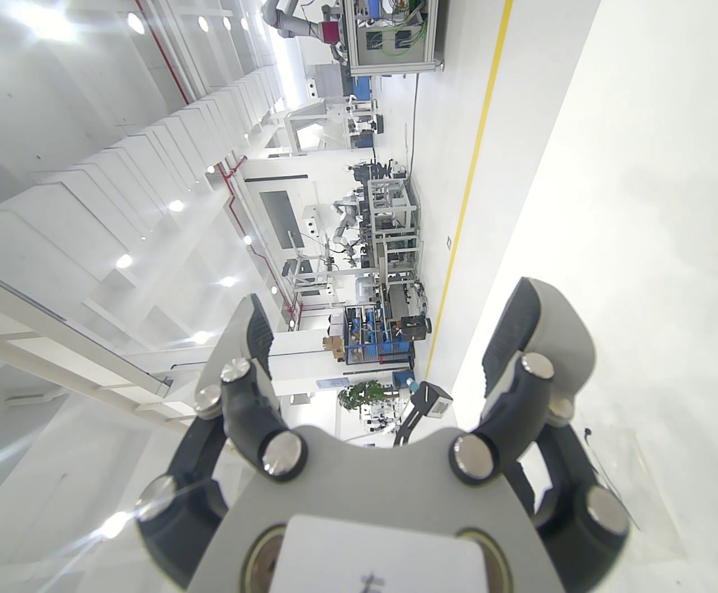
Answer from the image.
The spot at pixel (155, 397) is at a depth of 5.55 metres.
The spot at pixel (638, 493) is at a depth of 0.23 metres.
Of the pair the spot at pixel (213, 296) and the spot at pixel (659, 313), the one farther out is the spot at pixel (213, 296).
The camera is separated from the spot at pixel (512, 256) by 0.41 metres.
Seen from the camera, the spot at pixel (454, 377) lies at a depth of 3.04 metres.
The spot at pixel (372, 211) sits 4.12 metres from the camera.
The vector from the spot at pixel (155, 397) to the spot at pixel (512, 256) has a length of 7.82 metres.
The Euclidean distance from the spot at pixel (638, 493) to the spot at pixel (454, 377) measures 3.07 metres.
